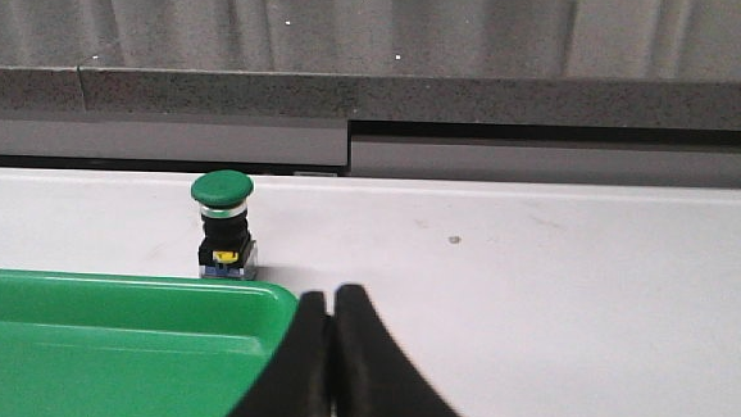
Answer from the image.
side-to-side offset of the green button at (223,187) from fingertips
[centimetres] Count right as positive. -6.8
How far should the end effector advance along its axis to be level with the green button at (223,187) in centimetres? 25.9
